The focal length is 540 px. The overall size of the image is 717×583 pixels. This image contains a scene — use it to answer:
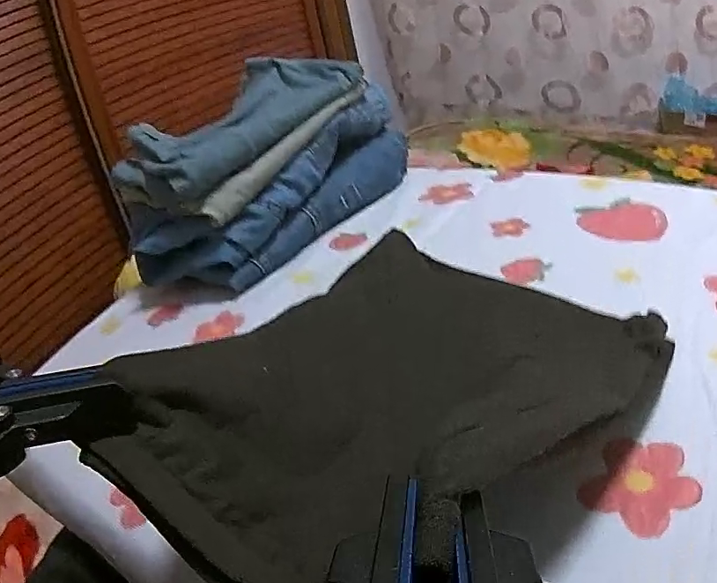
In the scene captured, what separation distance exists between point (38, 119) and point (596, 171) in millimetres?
1153

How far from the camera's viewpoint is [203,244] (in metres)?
0.453

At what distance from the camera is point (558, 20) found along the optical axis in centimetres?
181.8

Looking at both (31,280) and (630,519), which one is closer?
(630,519)

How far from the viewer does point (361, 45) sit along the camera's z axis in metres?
2.258

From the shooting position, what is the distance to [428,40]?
214.1 cm

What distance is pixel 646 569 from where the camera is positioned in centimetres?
18.0

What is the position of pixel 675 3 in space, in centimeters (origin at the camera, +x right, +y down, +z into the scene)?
(107.1, -107.8, 153.9)

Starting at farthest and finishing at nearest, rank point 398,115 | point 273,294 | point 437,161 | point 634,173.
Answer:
point 398,115 > point 437,161 > point 634,173 > point 273,294

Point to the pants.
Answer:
[365,372]

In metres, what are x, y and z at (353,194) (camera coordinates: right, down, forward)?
(-0.006, -0.093, 0.523)

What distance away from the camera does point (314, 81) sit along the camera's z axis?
1.711ft

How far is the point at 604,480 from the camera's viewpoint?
0.223 metres

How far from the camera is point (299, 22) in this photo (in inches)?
50.50

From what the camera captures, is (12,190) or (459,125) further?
(459,125)

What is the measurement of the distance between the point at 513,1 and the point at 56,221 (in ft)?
5.878

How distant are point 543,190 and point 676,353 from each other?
25.3 cm

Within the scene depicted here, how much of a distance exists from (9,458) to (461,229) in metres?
0.386
